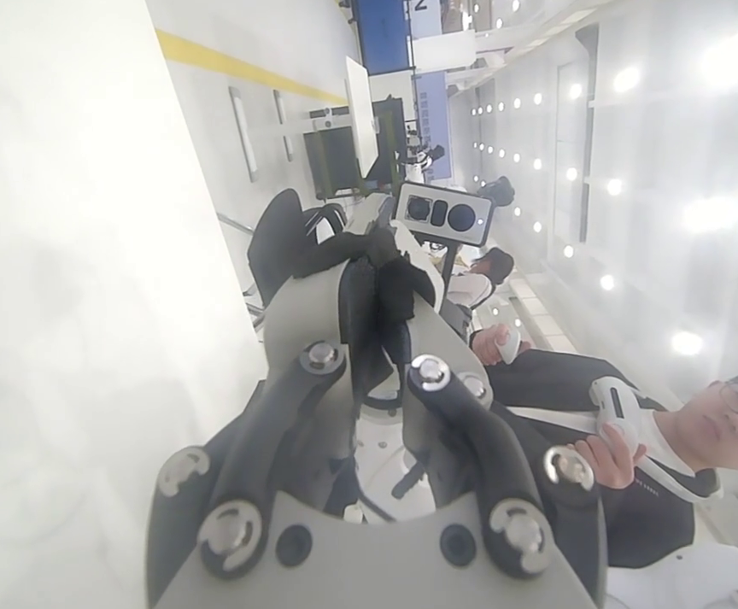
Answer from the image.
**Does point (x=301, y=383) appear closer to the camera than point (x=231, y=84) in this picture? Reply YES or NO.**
YES

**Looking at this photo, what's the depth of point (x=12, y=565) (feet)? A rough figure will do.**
1

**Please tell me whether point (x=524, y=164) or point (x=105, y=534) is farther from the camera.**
point (x=524, y=164)

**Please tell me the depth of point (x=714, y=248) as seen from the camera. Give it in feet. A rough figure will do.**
13

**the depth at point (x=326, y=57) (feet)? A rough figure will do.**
13

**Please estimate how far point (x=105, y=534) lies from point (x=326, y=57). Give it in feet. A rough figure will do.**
15

